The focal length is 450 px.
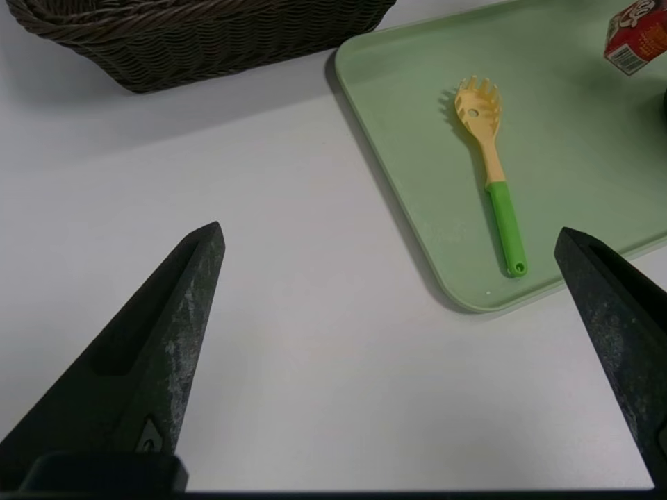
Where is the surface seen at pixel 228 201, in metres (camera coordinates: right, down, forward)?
(-0.079, -0.037, 0.345)

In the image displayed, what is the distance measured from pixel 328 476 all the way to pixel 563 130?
33.8 cm

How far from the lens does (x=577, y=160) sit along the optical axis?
0.37 m

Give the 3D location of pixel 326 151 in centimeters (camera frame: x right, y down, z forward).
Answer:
(-0.5, -8.1, 36.6)

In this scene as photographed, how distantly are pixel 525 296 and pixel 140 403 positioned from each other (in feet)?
0.97

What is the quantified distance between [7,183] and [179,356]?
13.12 inches

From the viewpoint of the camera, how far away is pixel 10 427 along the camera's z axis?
0.28 meters

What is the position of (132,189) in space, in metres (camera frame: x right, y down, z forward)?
(-0.152, -0.046, 0.346)

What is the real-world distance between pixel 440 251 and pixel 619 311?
0.24 meters

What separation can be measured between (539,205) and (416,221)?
0.343 feet

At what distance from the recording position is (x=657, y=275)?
1.108 feet

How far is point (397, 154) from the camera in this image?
0.36 metres

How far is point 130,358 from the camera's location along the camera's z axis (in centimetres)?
8.0

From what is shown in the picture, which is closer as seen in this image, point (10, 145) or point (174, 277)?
point (174, 277)

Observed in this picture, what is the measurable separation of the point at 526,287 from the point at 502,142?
129 mm

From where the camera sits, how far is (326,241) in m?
0.34

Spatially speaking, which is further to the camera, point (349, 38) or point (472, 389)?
point (349, 38)

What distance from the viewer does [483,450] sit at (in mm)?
285

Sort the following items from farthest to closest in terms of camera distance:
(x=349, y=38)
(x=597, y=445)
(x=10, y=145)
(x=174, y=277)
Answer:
1. (x=349, y=38)
2. (x=10, y=145)
3. (x=597, y=445)
4. (x=174, y=277)

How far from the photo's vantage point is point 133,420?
7.2cm

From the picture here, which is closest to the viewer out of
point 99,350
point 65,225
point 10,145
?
point 99,350

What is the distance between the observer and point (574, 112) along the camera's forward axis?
0.39 metres
